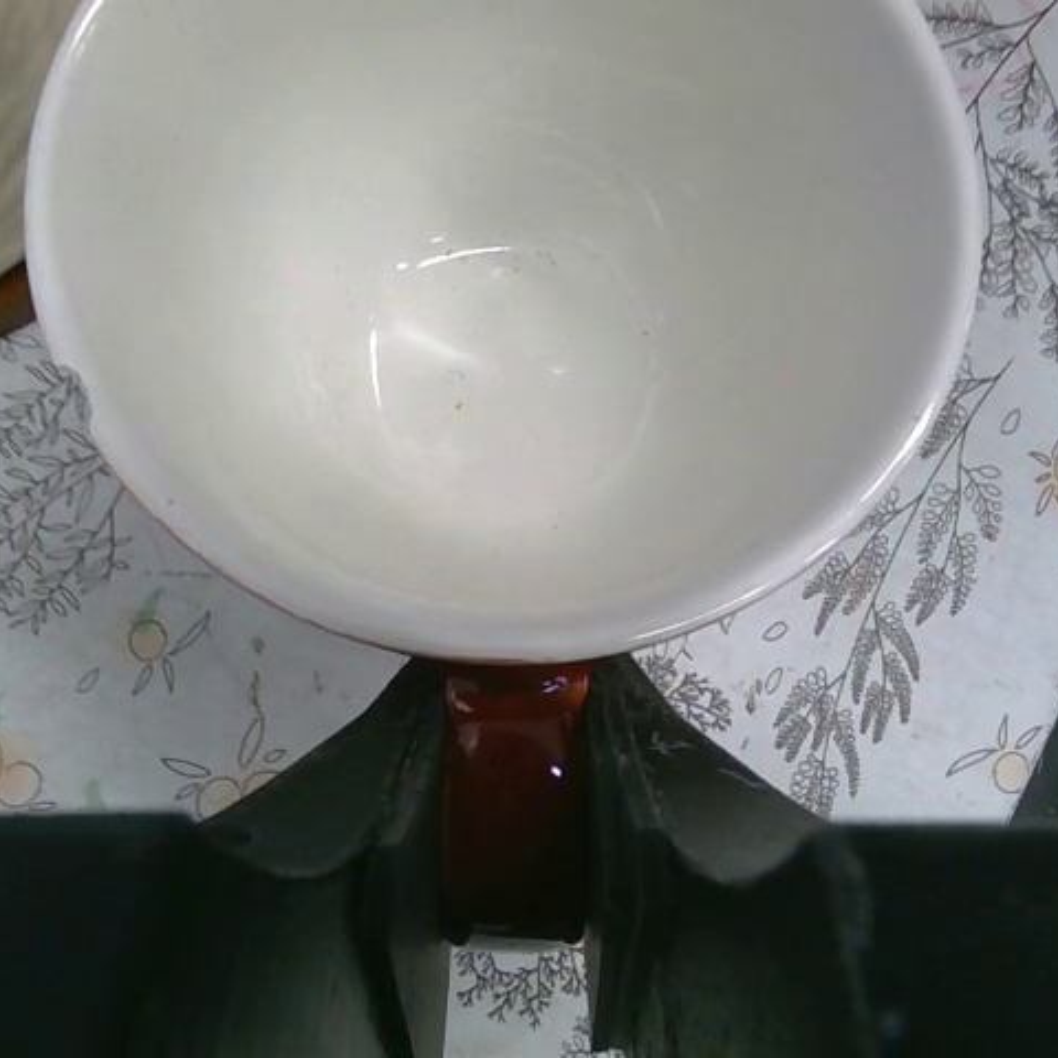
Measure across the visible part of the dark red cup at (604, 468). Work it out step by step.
True span ≈ 8.8 cm
Edges: (113, 468), (904, 468)
Span in the image = 904 - 113 = 791 px
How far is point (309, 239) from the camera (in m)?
0.143
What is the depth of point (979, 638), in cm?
20.2
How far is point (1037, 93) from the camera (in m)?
0.216
